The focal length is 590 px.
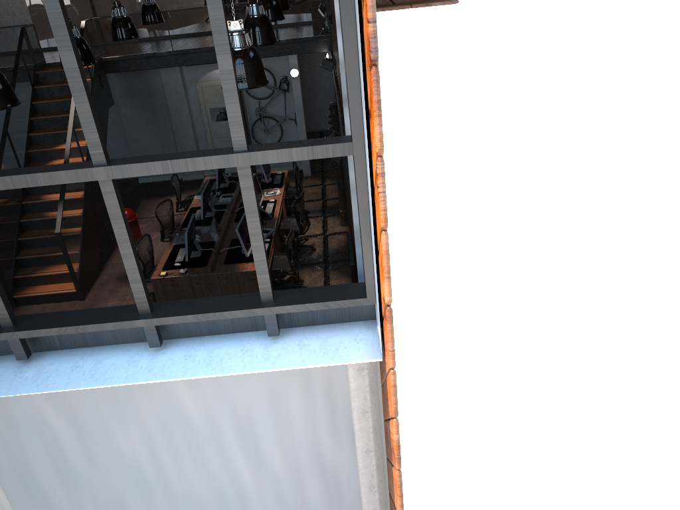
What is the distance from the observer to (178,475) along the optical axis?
4.02 metres

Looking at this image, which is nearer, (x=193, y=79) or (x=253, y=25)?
(x=253, y=25)

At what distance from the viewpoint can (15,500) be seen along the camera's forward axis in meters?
4.08

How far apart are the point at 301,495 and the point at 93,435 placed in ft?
4.80

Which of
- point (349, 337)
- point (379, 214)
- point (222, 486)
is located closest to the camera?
point (379, 214)

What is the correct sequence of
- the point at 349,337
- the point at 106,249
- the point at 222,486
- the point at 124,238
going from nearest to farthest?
the point at 124,238 < the point at 349,337 < the point at 222,486 < the point at 106,249

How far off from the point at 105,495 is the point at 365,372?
207 cm

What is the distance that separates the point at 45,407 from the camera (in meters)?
3.69

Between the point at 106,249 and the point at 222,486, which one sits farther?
the point at 106,249

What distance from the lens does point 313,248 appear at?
34.8ft

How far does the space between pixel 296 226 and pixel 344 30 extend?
27.0 feet

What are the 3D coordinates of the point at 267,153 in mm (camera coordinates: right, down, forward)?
(-317, -444, 2566)

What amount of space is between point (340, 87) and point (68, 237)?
5098 mm

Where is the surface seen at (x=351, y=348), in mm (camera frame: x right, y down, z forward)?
(59, 474, 2968)

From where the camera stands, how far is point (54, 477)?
13.1 feet

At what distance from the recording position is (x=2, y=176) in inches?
101

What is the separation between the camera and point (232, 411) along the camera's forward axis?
12.3ft

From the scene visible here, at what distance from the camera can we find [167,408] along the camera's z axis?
3729 mm

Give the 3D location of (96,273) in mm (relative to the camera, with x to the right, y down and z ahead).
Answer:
(-4310, 335, 10429)

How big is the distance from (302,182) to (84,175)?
11.1 m

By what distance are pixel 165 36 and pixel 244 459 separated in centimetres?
983

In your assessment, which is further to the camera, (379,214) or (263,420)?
(263,420)

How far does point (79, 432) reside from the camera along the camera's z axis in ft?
12.5
